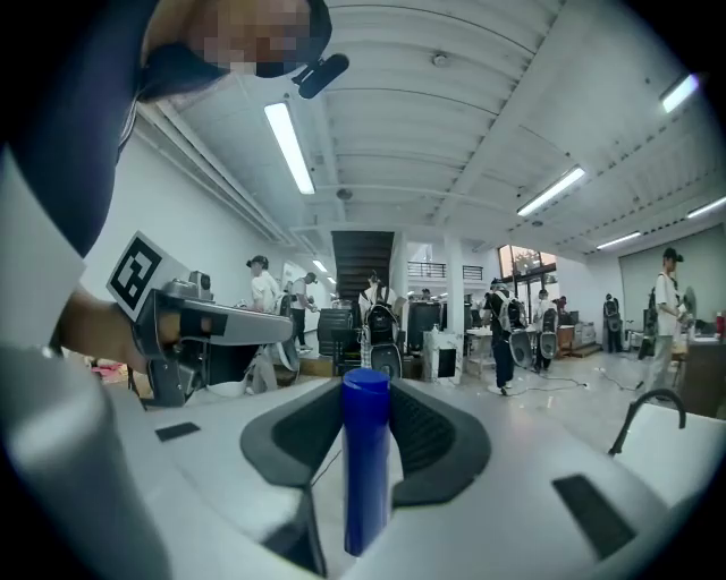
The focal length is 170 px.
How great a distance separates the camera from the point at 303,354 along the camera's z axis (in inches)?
119.70

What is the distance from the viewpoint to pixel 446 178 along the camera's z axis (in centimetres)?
201.2

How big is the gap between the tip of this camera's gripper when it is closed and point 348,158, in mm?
2407

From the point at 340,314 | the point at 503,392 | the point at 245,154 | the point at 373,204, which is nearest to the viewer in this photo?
the point at 245,154

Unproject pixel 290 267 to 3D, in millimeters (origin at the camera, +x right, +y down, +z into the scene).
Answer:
(-2091, -704, 4561)

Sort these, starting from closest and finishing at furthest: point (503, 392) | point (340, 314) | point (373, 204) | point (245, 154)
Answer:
point (245, 154) → point (503, 392) → point (373, 204) → point (340, 314)

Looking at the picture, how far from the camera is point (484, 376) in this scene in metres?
2.522

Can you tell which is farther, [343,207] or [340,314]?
[340,314]

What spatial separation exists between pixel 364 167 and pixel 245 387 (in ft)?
10.598

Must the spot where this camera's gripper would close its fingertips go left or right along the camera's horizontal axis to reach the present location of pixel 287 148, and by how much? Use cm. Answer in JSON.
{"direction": "left", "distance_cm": 72.4}

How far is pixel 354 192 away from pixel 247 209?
165.0cm

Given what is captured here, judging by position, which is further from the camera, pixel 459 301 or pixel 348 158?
pixel 459 301

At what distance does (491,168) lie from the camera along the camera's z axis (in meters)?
1.643

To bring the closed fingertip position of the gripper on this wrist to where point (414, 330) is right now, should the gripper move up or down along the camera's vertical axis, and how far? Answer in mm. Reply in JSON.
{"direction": "down", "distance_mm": 649}

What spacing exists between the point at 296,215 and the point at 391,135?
2327 millimetres

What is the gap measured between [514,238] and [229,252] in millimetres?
5613

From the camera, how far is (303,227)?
2998mm

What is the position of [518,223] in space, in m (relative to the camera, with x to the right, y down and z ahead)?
(3.192, -1.443, 2.708)

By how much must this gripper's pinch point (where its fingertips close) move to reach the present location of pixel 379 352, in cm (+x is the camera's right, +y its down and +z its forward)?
(15.5, 58.1, 163.8)

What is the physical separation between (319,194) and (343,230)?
879 millimetres

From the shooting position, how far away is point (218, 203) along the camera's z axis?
1839 millimetres

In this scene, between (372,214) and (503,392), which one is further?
(372,214)

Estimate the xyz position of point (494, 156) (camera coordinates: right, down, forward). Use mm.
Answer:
(1385, -1470, 1289)

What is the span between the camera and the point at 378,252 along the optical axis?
12.669 ft

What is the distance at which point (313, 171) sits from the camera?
1968 millimetres

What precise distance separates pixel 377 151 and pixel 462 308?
2.740 metres

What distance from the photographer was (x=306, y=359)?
9.108 ft
